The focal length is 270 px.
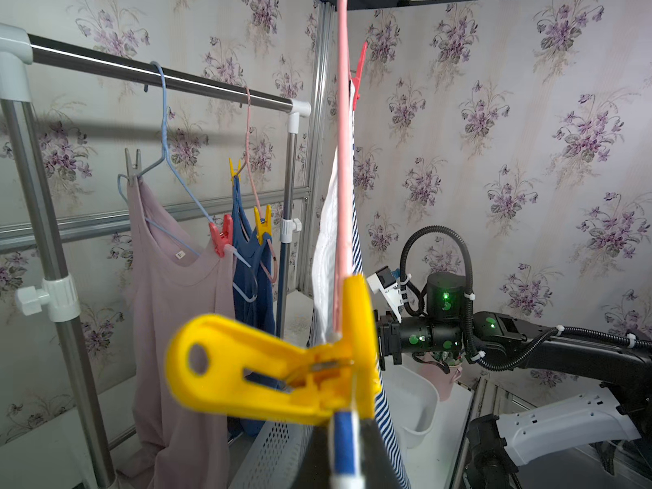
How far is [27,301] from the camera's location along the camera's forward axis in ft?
1.060

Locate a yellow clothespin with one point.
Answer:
(265, 372)

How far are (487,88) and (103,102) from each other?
85.4 cm

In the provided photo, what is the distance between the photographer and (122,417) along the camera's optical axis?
631 mm

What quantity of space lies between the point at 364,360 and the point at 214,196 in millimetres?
815

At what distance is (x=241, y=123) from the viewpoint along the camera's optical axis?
0.797m

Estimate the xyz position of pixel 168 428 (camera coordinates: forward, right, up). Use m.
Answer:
(0.485, -0.261, -0.289)

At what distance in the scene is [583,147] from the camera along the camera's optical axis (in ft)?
1.871

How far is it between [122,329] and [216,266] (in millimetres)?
532

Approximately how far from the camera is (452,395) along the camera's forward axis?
2.470ft

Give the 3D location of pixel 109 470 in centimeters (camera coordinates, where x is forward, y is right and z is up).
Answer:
(46.3, -33.9, -33.4)

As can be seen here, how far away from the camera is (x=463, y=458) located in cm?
60.6

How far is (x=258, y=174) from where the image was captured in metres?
0.893

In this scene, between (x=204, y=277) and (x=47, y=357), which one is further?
(x=47, y=357)

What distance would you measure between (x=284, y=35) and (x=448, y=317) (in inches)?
33.18

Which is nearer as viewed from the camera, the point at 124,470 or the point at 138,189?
the point at 138,189

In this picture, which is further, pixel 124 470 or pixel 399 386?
pixel 399 386

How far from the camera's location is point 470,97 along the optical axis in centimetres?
69.3
